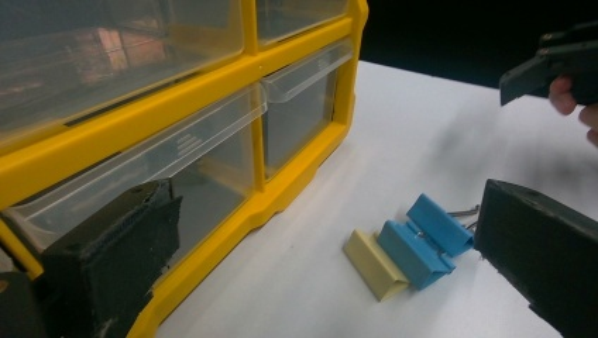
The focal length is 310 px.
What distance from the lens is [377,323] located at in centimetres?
17.4

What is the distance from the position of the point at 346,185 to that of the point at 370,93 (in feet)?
0.65

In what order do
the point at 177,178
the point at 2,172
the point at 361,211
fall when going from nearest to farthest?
the point at 2,172
the point at 177,178
the point at 361,211

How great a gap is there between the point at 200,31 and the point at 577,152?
0.39m

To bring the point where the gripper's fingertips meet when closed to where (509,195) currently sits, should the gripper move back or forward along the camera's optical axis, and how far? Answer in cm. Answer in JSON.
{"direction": "back", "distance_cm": 4.2}

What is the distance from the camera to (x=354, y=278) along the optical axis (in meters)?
0.20

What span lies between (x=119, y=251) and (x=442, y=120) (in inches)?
14.64

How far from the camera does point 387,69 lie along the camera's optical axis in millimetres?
492

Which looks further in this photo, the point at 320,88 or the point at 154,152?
the point at 320,88

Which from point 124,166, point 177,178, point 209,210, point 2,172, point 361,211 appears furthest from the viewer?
point 361,211

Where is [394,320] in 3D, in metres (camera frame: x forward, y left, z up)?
(0.175, -0.055, -0.087)

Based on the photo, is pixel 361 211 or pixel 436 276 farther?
pixel 361 211

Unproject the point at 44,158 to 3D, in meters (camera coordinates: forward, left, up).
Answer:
(0.090, 0.075, 0.003)

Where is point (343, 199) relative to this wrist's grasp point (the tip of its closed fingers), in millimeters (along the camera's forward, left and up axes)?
(138, -27, -17)

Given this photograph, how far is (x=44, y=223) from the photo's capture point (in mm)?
92

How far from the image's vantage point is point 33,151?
8.9 cm

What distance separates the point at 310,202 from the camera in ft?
0.81

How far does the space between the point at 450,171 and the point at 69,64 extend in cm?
29.1

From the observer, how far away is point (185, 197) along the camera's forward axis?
15.6 centimetres

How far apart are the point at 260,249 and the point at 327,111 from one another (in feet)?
0.46

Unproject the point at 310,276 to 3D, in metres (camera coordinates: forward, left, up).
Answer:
(0.195, -0.008, -0.069)

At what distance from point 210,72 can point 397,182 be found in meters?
0.19

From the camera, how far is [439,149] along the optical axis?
0.31 meters

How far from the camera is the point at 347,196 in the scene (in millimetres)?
255

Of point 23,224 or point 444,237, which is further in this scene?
point 444,237

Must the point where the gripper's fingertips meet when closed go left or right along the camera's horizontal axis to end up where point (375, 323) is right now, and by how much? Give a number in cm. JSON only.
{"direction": "right", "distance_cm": 3.4}

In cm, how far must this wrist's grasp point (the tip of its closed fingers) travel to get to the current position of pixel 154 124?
7.0
